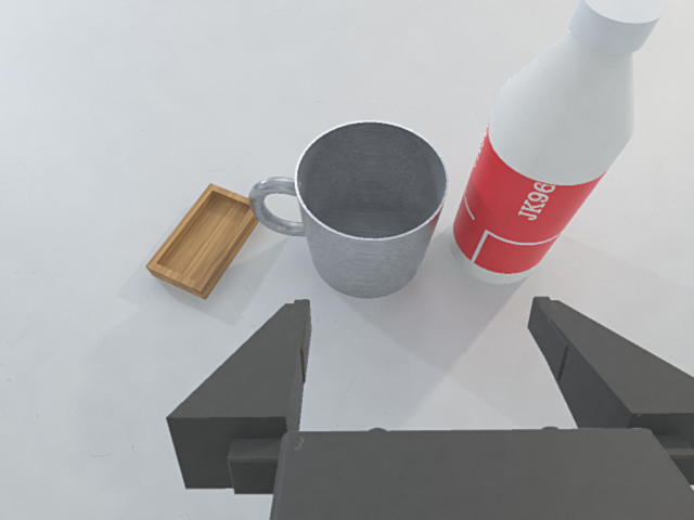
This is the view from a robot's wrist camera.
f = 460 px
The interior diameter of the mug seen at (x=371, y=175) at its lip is 8.4cm.
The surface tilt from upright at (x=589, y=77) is 28°.
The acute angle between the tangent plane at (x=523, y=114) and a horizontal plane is 62°.
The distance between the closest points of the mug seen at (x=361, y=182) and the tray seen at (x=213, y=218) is 1.9cm.
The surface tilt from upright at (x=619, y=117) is 28°.
